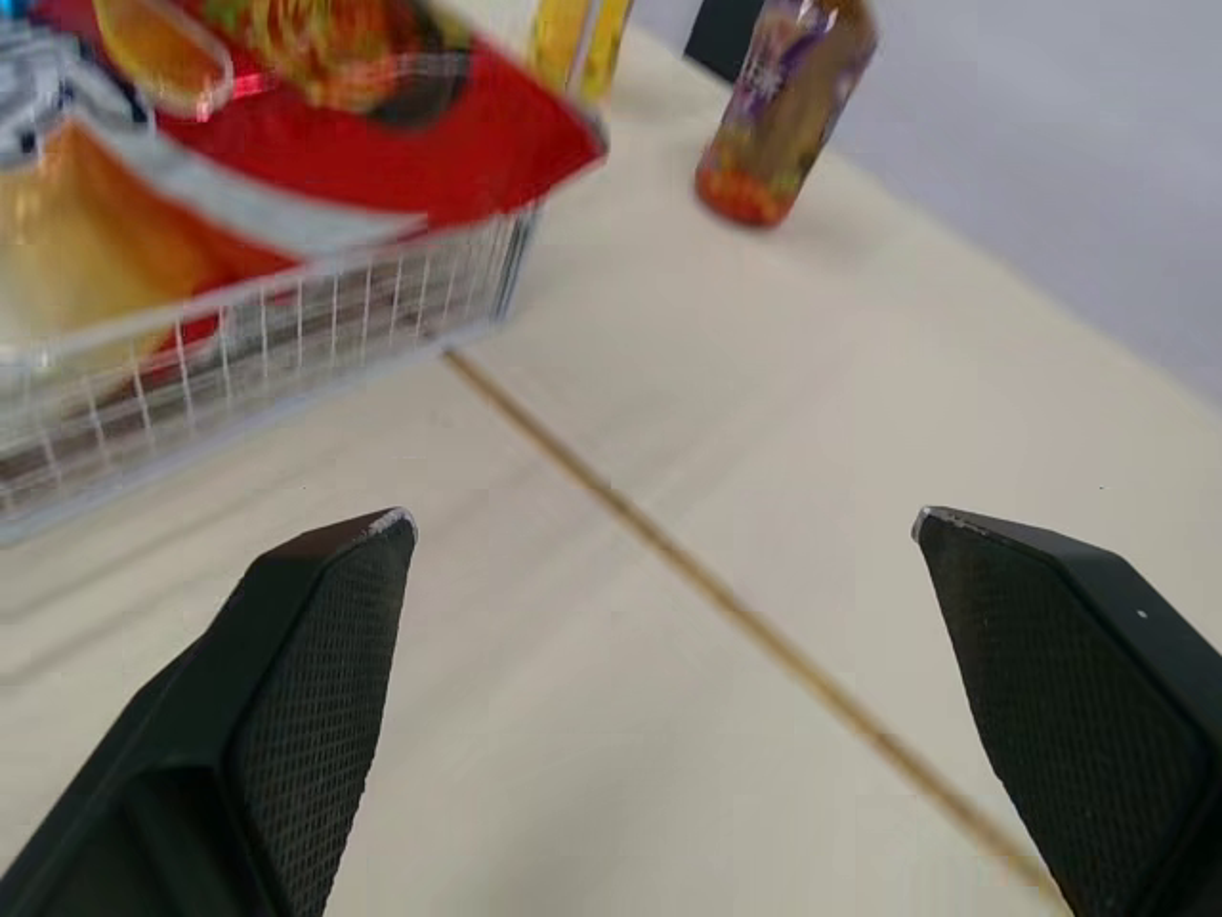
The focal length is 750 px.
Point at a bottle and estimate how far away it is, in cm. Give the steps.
Location: (812, 46)
Endpoints: (735, 84), (833, 124)
Apparent size = sqrt((833 - 735)**2 + (124 - 84)**2) = 106 px
Physical size ~ 5.8 cm
Depth = focal length * physical size / apparent size = 750 * 5.8 / 106 = 41.0 cm
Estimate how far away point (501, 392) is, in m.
0.314
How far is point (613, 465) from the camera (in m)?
0.306
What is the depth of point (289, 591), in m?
0.070
